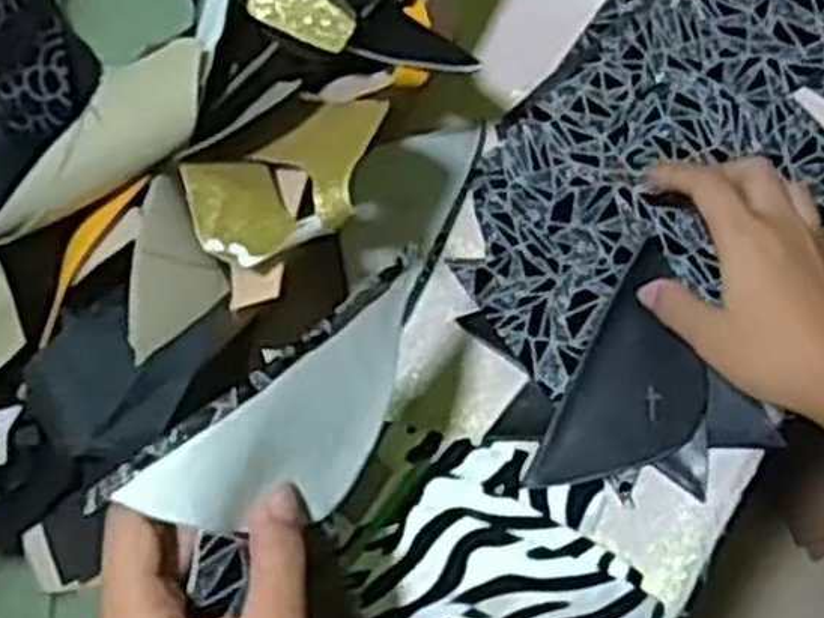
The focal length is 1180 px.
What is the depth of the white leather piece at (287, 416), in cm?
42.3
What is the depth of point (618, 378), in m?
0.568
